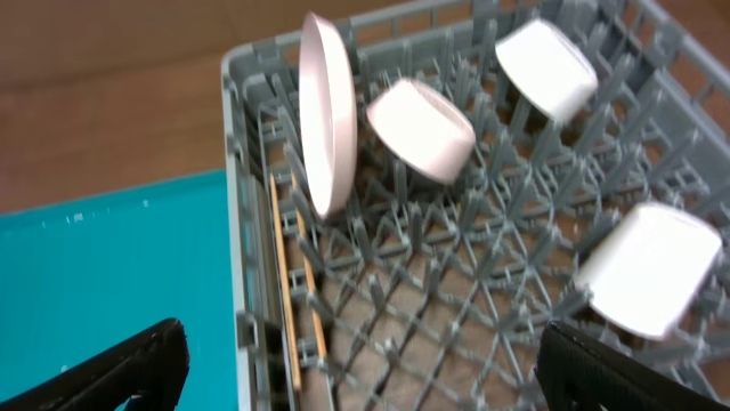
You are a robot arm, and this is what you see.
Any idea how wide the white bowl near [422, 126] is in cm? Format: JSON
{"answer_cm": 10.5}

